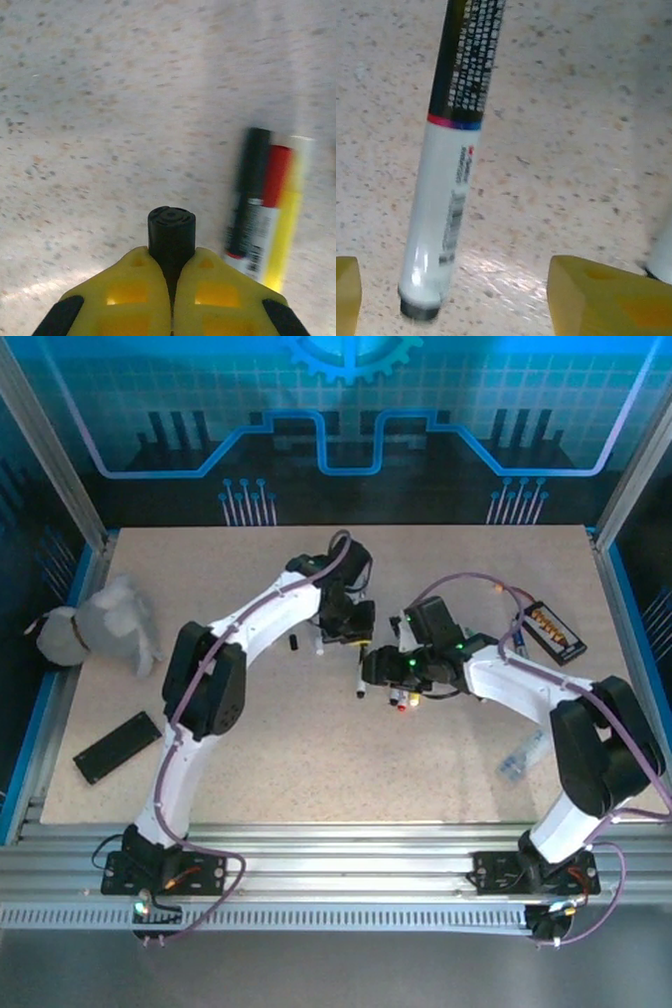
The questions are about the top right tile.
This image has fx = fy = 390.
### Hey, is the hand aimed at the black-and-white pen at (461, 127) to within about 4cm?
yep

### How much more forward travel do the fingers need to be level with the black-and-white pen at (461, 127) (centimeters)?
About 2.6cm, forward only.

